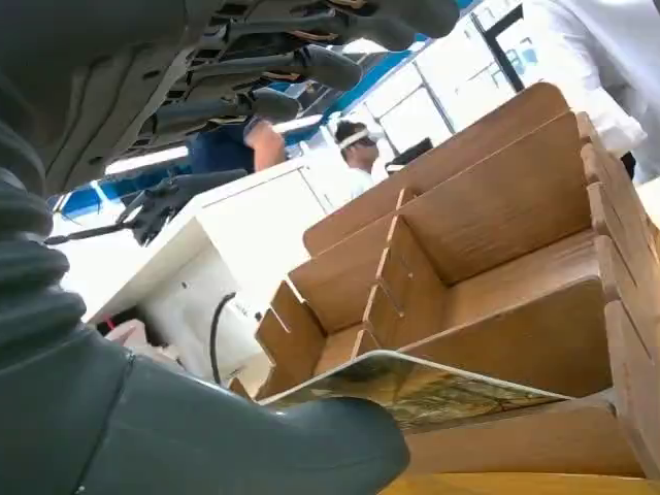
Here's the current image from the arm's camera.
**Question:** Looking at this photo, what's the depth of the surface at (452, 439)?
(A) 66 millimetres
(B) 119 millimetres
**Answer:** (B)

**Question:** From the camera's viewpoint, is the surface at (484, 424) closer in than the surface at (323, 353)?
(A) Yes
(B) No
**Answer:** (A)

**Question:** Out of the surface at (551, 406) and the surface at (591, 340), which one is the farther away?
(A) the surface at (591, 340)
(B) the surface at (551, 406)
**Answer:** (A)

